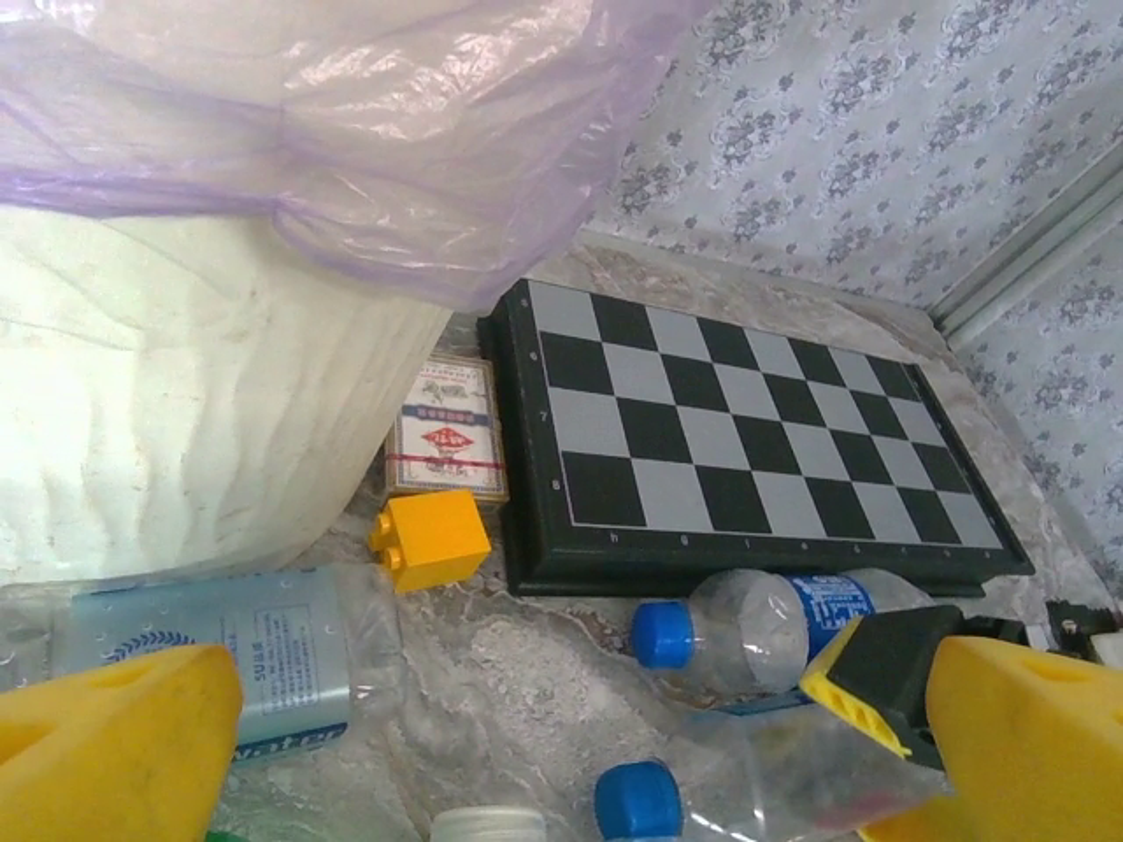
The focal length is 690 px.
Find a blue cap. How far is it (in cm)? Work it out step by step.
Position in the image: (660, 627)
Edge pixels: (662, 602), (662, 667)
Span in pixels = 667 - 602 = 65 px
Actual span ~ 2.9 cm
Distance = focal length * actual span / span in pixels = 690 * 2.9 / 65 = 30.8 cm
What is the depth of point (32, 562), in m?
0.190
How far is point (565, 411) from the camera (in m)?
0.355
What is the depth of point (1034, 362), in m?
0.699
